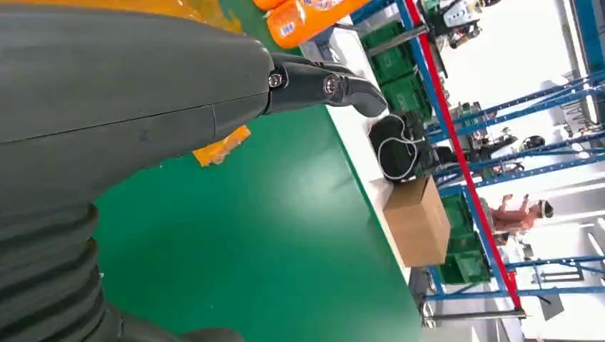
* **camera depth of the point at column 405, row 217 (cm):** 91
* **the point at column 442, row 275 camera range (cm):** 289
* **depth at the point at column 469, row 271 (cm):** 274
